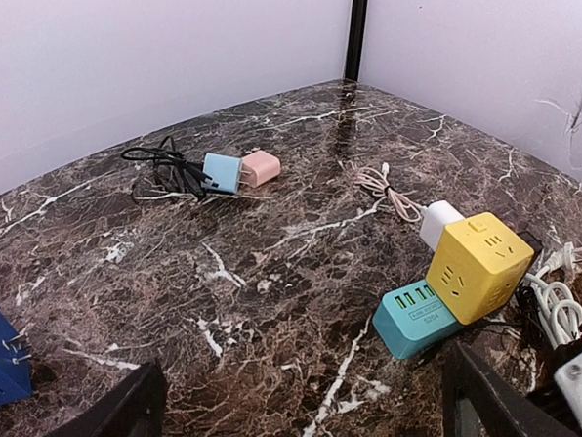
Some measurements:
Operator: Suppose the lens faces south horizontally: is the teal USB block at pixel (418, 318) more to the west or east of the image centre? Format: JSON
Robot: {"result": "west"}
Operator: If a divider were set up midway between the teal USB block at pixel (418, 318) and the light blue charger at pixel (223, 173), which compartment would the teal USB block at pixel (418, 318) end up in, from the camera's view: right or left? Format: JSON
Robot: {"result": "right"}
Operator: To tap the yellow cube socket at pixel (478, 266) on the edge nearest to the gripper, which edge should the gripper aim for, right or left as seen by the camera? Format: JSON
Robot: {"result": "left"}
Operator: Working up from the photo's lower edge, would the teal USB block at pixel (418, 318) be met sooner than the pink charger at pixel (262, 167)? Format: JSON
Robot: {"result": "yes"}
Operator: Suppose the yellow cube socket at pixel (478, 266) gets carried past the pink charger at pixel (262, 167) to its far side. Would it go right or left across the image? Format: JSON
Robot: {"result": "left"}
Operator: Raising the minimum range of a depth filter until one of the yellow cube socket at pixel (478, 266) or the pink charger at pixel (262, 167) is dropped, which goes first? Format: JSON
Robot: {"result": "the yellow cube socket"}
